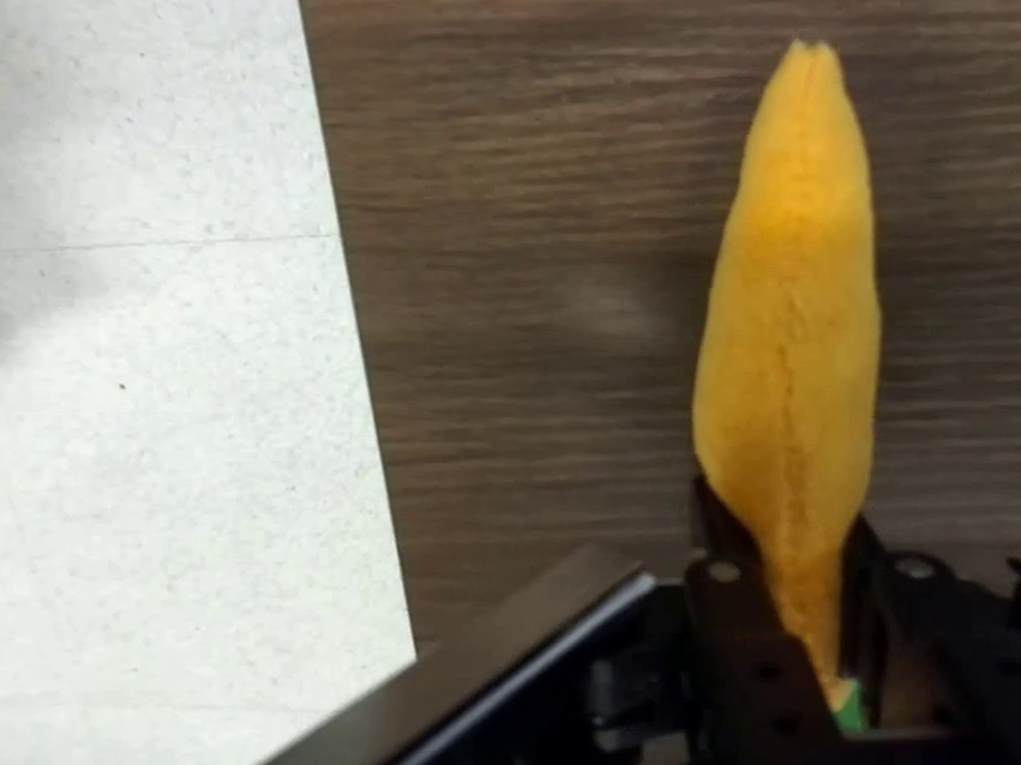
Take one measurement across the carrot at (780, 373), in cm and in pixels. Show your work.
True size ~ 3.0 cm
Edge pixels: (696, 367), (878, 381)
Apparent size = sqrt((878 - 696)**2 + (381 - 367)**2) = 183 px
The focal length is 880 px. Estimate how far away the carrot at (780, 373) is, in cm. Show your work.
Distance = focal length * true size / apparent size = 880 * 3.0 / 183 = 14.4 cm
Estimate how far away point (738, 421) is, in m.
0.145
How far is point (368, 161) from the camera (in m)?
0.165
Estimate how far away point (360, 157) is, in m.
0.165
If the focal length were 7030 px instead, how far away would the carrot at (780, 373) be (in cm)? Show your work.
Distance = focal length * true size / apparent size = 7030 * 3.0 / 183 = 115.2 cm
